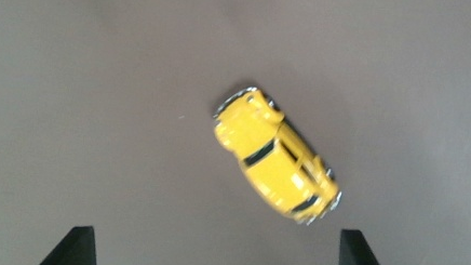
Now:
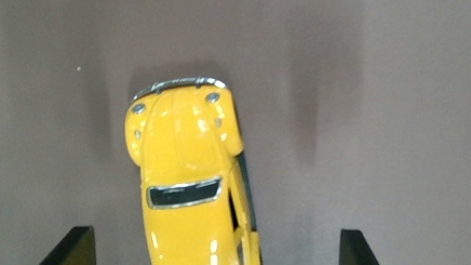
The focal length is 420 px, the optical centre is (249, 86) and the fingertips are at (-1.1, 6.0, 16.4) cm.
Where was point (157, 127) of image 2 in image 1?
[231, 127]
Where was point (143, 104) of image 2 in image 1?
[219, 119]
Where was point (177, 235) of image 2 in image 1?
[267, 176]
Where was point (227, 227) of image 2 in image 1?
[289, 161]
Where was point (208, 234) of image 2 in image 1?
[282, 169]
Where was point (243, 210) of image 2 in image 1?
[298, 147]
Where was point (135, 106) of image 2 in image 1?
[216, 123]
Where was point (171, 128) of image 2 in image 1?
[238, 124]
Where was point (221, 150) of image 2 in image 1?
[269, 123]
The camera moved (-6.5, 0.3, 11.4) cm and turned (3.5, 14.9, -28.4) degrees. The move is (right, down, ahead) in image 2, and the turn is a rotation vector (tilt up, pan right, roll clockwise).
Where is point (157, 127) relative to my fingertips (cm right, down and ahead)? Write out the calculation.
Match in image 1: (231, 127)
Lens distortion: small
With the camera's turn undone = (231, 127) rotated by (-3.5, -14.9, 28.4) degrees = (96, 113)
Disparity in x = 96 - 157 = -61 px
Pixels from centre = 96 - 249 = -153 px
Depth = (focal length * move right - pixels from centre * move ahead) / disparity = (420 * (-6.5) - (-153) * 11.4) / (-61) = (-2730 - (-1744.2)) / (-61) = -985.8 / (-61) = 16.2 cm
Right of the camera = (x - centre x) * depth / focal length = (157 - 249) * 16.2 / 420 = -3.5 cm
Down from the camera = (y - centre y) * depth / focal length = (127 - 86) * 16.2 / 420 = 1.6 cm
Offset = (right, down, depth) - fingertips = (-3.5, 1.6, 16.2) - (-1.1, 6.0, 16.4) = (-2.4, -4.4, -0.2) cm
Would closing now pinch that exact spot? no
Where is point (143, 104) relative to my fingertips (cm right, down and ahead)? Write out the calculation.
Match in image 1: (219, 119)
Lens distortion: small
With the camera's turn undone = (219, 119) rotated by (-3.5, -14.9, 28.4) degrees = (89, 99)
Disparity in x = 89 - 143 = -54 px
Pixels from centre = 89 - 249 = -160 px
Depth = (focal length * move right - pixels from centre * move ahead) / disparity = (420 * (-6.5) - (-160) * 11.4) / (-54) = (-2730 - (-1824)) / (-54) = -906 / (-54) = 16.8 cm
Right of the camera = (x - centre x) * depth / focal length = (143 - 249) * 16.8 / 420 = -4.2 cm
Down from the camera = (y - centre y) * depth / focal length = (104 - 86) * 16.8 / 420 = 0.7 cm
Offset = (right, down, depth) - fingertips = (-4.2, 0.7, 16.8) - (-1.1, 6.0, 16.4) = (-3.1, -5.3, 0.4) cm
Would closing now pinch that exact spot? no
